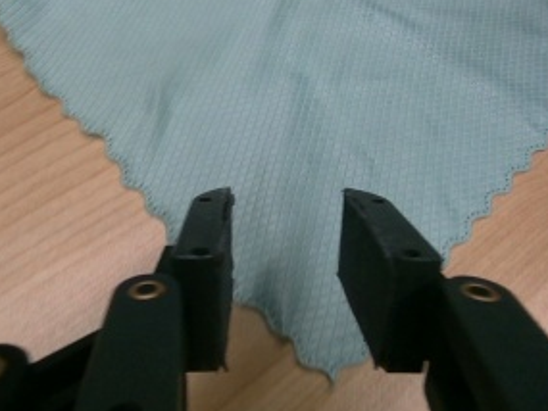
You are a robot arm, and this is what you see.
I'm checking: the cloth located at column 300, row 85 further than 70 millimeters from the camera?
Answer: Yes
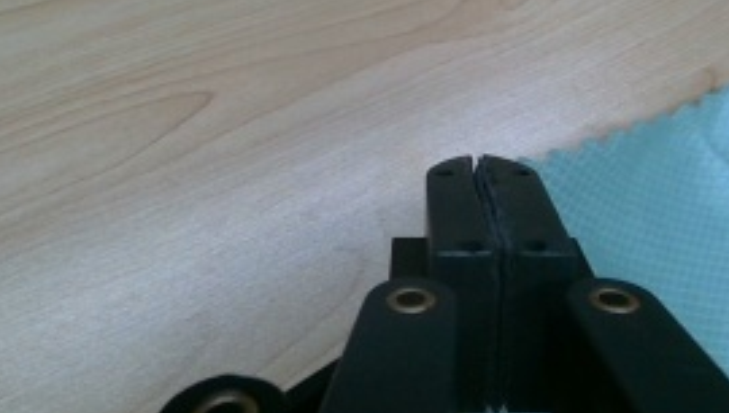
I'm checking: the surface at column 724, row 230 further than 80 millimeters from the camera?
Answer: Yes
